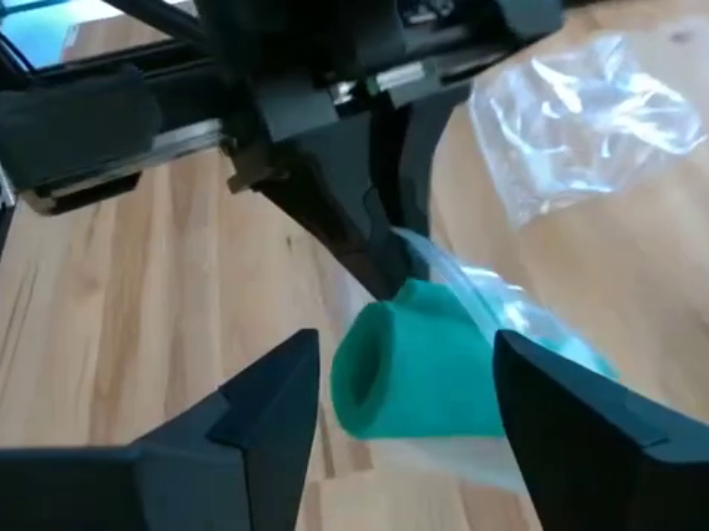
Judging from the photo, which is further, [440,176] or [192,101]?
[440,176]

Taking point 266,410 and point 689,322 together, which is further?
point 689,322

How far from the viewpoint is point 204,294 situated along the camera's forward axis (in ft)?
1.153

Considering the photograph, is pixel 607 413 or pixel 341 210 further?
pixel 341 210

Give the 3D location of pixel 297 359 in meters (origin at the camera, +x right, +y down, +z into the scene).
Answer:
(-0.010, 0.017, 0.087)

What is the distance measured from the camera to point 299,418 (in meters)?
0.085

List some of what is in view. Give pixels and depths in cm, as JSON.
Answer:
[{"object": "teal bandage roll", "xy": [409, 368], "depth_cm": 13.7}]

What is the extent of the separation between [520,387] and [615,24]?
1.662 ft

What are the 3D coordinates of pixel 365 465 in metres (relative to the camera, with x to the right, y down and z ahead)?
(0.006, 0.114, 0.273)

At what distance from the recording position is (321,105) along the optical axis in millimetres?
132

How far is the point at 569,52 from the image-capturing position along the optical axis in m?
0.442

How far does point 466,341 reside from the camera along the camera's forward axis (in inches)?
5.64

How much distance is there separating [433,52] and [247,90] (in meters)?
0.061

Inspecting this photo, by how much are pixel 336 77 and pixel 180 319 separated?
0.257 meters

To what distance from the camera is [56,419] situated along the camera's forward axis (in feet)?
1.028

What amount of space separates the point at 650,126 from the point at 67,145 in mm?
418

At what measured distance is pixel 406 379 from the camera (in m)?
0.136

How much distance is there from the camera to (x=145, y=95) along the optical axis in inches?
4.13
